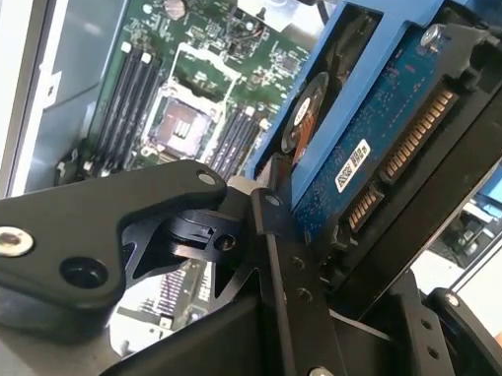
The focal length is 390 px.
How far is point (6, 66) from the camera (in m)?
0.280
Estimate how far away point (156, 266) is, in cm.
10.1
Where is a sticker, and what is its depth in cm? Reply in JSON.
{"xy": [360, 152], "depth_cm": 10.9}
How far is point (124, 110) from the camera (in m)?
0.439
